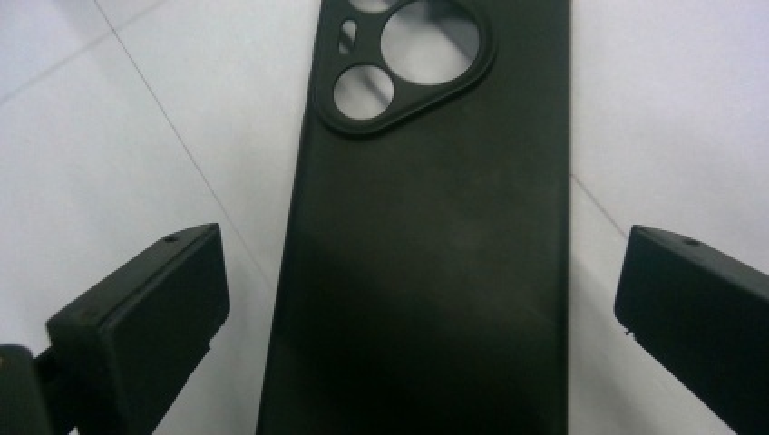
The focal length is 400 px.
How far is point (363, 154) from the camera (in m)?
0.112
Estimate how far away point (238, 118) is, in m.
0.128
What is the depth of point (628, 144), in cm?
11.7
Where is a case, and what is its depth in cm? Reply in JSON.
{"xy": [436, 236], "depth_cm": 10.7}
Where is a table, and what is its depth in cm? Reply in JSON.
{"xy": [109, 136], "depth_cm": 13.0}
